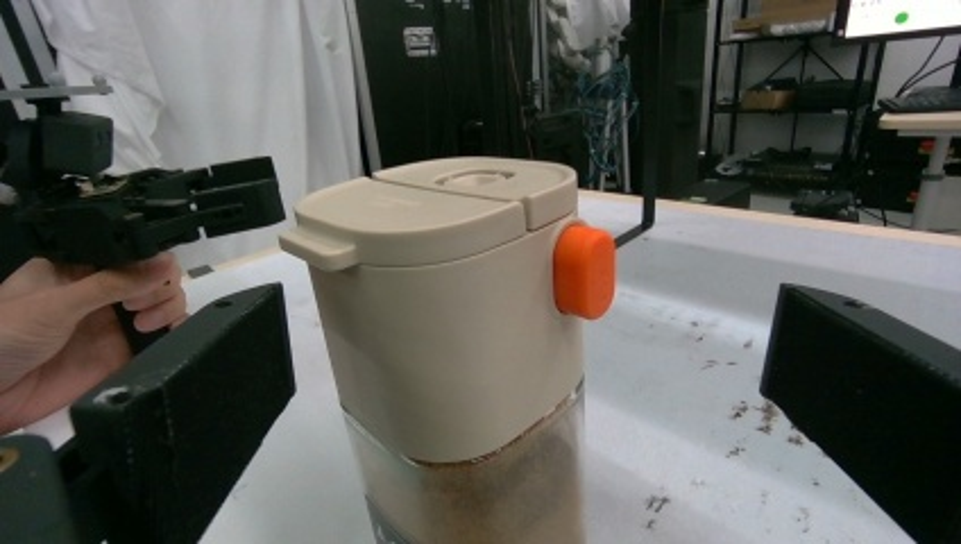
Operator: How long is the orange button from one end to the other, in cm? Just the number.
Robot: 1.9
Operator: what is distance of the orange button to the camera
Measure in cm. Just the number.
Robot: 10.1
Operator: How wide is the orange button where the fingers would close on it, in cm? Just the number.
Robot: 1.3
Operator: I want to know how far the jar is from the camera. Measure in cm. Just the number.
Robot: 9.7
